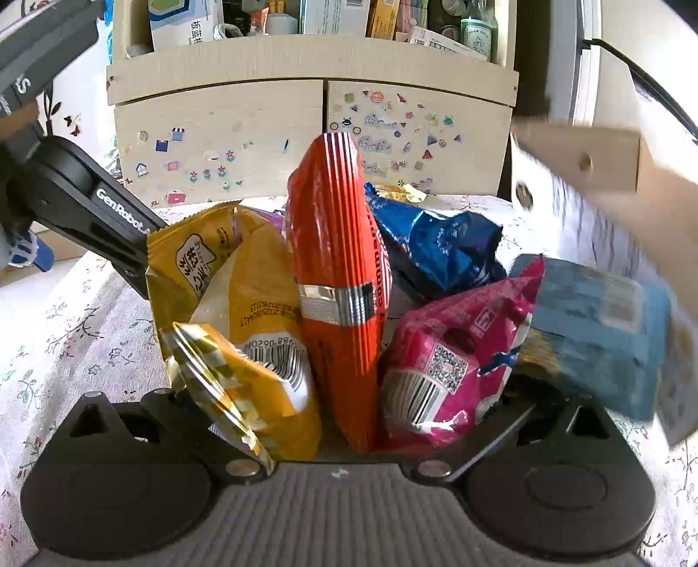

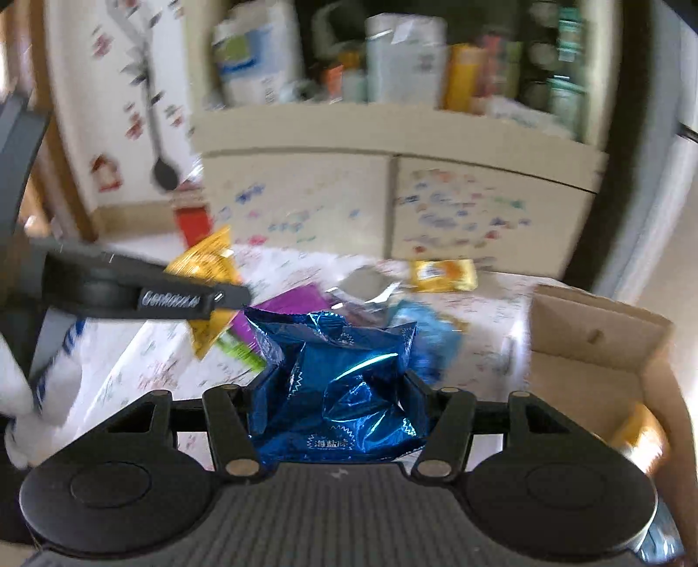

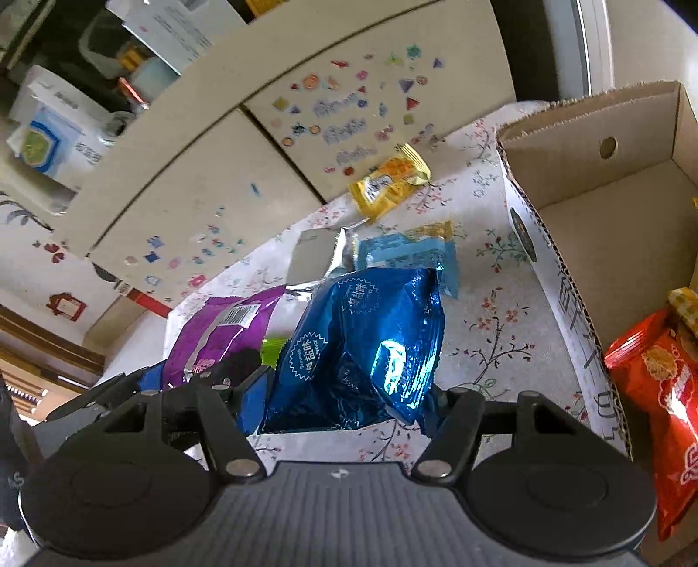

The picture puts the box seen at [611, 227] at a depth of 16 centimeters.
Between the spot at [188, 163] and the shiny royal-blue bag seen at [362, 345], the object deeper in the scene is the spot at [188, 163].
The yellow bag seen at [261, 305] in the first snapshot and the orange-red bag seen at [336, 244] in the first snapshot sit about 3 centimeters from each other.
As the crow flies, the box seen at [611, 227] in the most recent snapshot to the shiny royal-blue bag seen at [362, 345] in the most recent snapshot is 20 centimeters.
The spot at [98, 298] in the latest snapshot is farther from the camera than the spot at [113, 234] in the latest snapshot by 66 centimeters.
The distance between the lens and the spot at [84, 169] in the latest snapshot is 25 centimeters.
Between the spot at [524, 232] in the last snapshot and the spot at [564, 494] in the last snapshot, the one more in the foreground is the spot at [564, 494] in the last snapshot.
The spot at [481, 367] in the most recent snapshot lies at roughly 19 centimeters from the camera.
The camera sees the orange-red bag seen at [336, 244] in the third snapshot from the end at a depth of 8 centimeters.
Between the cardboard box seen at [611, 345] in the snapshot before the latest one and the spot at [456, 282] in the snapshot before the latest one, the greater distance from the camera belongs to the spot at [456, 282] in the snapshot before the latest one.
